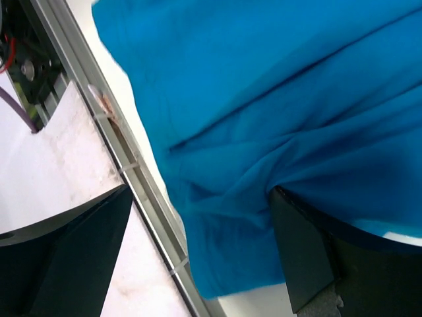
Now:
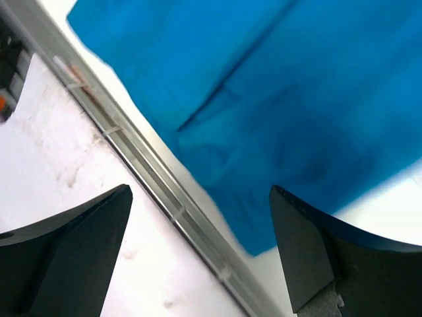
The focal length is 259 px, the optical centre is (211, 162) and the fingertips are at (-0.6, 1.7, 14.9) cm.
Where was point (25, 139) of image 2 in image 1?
[50, 154]
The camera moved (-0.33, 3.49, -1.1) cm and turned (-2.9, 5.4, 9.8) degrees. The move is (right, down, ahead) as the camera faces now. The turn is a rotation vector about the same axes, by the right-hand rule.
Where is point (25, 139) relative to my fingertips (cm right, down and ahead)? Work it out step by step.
Same point in image 1: (50, 154)
Lens distortion: small
Without the rotation = (50, 154) rotated by (2.9, -5.4, -9.8) degrees = (14, 172)
Disparity in y = 172 - 139 = 33 px
Pixels from centre = 172 - 162 = 10 px
Depth = (focal length × move down - pixels from centre × move ahead) / disparity = (259 × 3.49 - 10 × (-1.1)) / 33 = (903.91 - (-11)) / 33 = 914.91 / 33 = 27.7 cm
Right of the camera ≈ -20.2 cm
Down from the camera ≈ -2.5 cm
From the fingertips = (right, down, depth) - fingertips = (-20.2, -2.5, 27.7) - (-0.6, 1.7, 14.9) = (-19.6, -4.2, 12.8) cm
Would the fingertips close on that exact spot? no
